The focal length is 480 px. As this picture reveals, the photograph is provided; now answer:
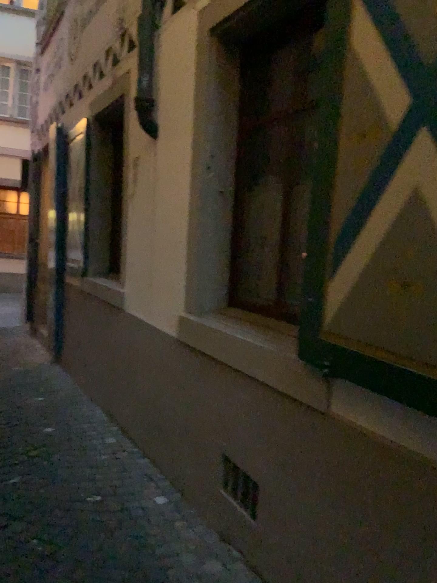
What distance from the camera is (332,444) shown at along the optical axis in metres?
1.67

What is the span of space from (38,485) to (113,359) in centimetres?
125

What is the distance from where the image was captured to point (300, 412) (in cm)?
183

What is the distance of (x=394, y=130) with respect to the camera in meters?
1.38

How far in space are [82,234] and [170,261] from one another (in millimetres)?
2160

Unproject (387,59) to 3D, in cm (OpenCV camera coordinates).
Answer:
(50, -66, 142)

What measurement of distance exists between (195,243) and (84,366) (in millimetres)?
2443

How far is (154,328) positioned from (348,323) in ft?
5.97

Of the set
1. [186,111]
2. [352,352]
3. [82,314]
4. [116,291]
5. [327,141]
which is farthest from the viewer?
[82,314]

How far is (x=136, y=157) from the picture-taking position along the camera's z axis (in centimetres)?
361

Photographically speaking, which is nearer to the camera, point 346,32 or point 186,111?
point 346,32

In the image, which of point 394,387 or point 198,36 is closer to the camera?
point 394,387

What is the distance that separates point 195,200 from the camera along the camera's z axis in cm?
263

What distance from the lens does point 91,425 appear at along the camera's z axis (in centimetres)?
362

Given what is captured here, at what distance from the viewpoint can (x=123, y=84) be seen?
376 cm

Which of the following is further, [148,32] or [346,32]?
[148,32]

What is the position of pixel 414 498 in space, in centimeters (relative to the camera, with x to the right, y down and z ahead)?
(56, 61, 137)

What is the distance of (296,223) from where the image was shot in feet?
7.64

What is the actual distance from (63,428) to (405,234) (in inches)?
119

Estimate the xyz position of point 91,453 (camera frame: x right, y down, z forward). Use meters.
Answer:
(-0.83, 1.10, 3.16)

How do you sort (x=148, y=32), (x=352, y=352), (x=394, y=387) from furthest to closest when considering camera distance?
(x=148, y=32), (x=352, y=352), (x=394, y=387)

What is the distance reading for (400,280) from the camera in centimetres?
135

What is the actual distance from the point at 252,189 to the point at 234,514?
163 cm
